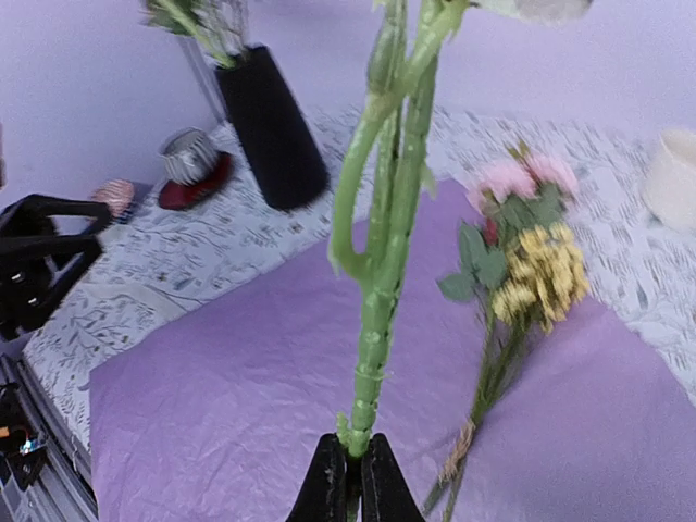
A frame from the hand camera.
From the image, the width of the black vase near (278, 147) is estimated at 81 millimetres.
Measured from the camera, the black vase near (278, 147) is 426 millimetres away.
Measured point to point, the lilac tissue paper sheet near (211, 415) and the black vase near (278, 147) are 309 millimetres apart.
